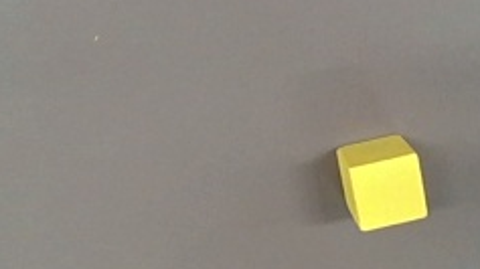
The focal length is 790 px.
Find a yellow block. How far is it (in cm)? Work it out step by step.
Position in the image: (383, 191)
Edges: (374, 141), (392, 226)
Span in pixels = √((392 − 374)² + (226 − 141)²) = 87 px
Physical span ≈ 6.3 cm
Distance = focal length × physical span / span in pixels = 790 × 6.3 / 87 = 57.2 cm
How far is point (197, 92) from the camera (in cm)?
58.0
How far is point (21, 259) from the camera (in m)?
0.605
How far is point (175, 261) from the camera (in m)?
0.609
